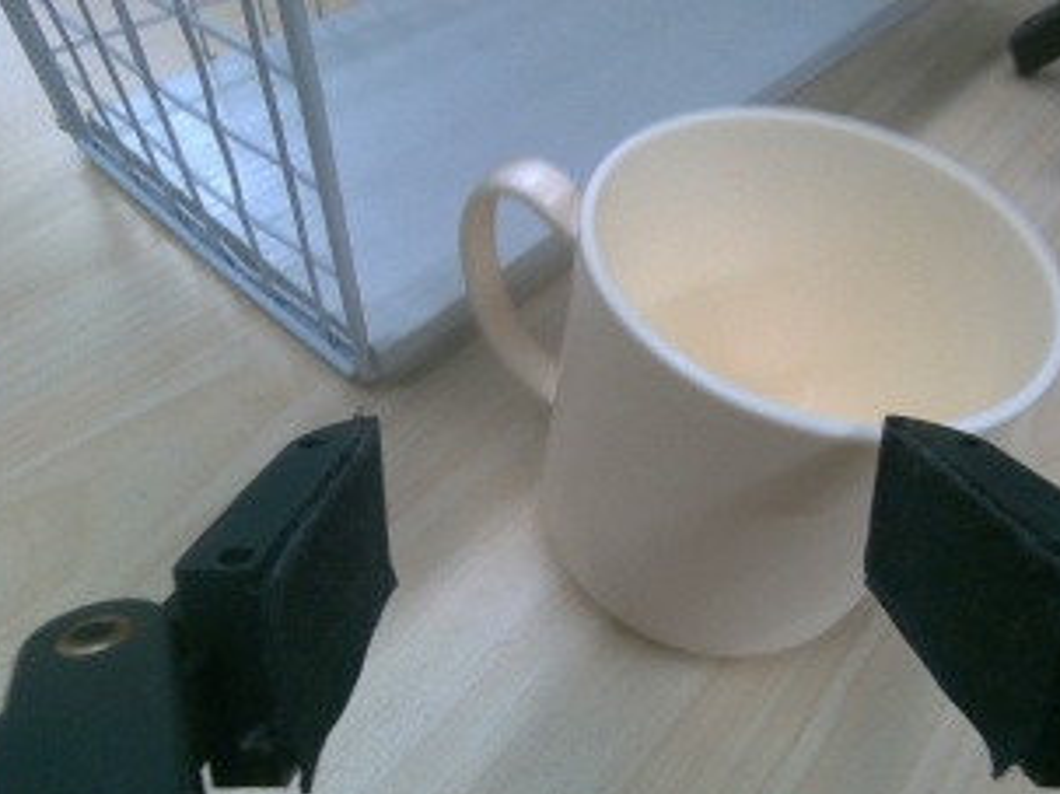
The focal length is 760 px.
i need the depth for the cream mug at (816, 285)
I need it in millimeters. 178 mm
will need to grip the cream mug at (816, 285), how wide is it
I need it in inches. 4.0 in
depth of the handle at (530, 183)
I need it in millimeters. 151 mm
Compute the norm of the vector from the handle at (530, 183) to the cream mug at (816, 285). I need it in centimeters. 7.3 cm
